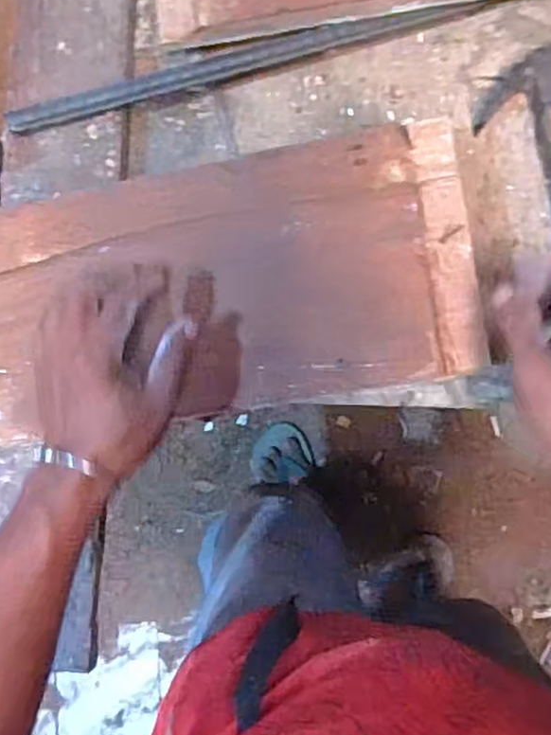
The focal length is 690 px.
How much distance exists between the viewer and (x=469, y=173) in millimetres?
595

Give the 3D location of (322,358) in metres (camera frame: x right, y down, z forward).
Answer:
(0.034, -0.006, 0.513)

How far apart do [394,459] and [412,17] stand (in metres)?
0.772

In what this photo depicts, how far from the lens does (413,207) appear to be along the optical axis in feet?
1.701

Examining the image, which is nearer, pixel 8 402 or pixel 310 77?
pixel 8 402

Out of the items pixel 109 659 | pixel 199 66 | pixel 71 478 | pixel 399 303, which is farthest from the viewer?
pixel 109 659

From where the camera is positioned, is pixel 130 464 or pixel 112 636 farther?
pixel 112 636

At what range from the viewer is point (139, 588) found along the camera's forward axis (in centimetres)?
129.8

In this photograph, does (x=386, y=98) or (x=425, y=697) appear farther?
(x=386, y=98)

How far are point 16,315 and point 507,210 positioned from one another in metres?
0.412

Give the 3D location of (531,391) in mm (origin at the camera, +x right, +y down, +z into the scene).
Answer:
(151, 15, 417)

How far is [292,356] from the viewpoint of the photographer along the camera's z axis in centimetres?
51.4

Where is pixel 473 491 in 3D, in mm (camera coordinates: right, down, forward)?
(340, 214, 1194)

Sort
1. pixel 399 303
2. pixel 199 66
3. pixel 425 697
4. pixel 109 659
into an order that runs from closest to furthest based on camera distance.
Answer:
pixel 425 697
pixel 399 303
pixel 199 66
pixel 109 659

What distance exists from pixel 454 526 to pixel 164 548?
53.3 cm

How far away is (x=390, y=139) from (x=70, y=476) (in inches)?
13.06

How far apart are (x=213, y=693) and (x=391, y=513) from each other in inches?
30.46

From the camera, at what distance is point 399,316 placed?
0.510 meters

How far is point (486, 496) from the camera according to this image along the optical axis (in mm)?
1193

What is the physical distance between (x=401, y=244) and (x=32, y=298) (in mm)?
291

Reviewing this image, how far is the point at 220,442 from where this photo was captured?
1203 mm

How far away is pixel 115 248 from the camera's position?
1.756ft

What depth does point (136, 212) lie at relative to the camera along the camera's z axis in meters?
0.542
